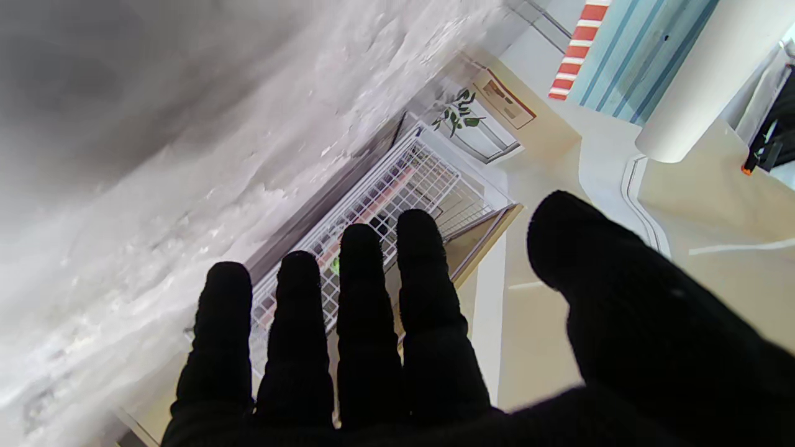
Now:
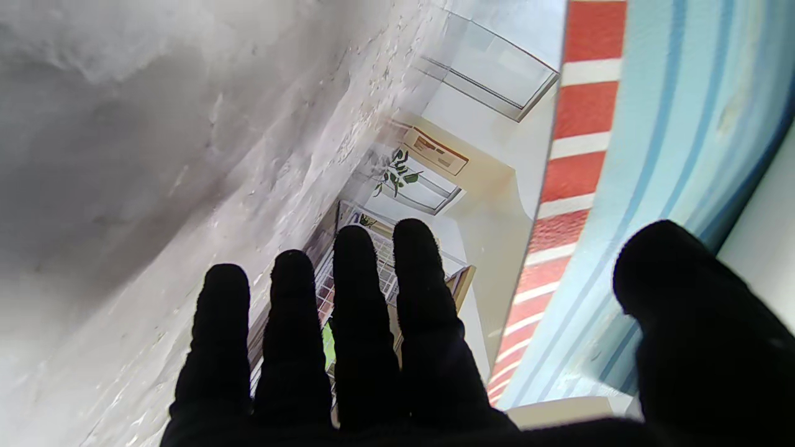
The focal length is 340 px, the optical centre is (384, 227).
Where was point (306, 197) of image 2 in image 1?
[385, 85]
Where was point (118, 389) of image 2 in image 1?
[216, 181]
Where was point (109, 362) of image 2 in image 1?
[221, 146]
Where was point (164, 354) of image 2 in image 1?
[250, 174]
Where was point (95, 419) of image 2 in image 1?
[196, 199]
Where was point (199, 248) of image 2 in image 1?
[305, 74]
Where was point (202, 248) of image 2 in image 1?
[306, 76]
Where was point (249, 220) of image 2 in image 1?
[342, 74]
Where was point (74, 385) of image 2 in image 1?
[197, 149]
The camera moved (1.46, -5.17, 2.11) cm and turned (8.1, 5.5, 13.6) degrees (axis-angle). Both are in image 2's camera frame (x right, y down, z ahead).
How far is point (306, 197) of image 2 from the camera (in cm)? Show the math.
Same point in image 1: (385, 85)
Lens distortion: small
Corrected for the turn = (385, 85) rotated by (-8.1, -5.5, -13.6) degrees = (327, 145)
Parallax in y = 145 − 197 = -52 px
Pixels from centre = 145 − 227 = -82 px
Depth = (focal length × move down − pixels from centre × move ahead) / parallax = (340 × (-5.17) − (-82) × 2.11) / (-52) = (-1757.8 − (-173.02)) / (-52) = -1584.78 / (-52) = 30.5 cm
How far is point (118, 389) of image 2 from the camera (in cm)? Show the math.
Same point in image 1: (216, 181)
Lens distortion: small
Corrected for the turn = (216, 181) rotated by (-8.1, -5.5, -13.6) degrees = (173, 275)
Parallax in y = 275 − 389 = -114 px
Pixels from centre = 275 − 227 = 48 px
Depth = (focal length × move down − pixels from centre × move ahead) / parallax = (340 × (-5.17) − 48 × 2.11) / (-114) = (-1757.8 − 101.28) / (-114) = -1859.08 / (-114) = 16.3 cm
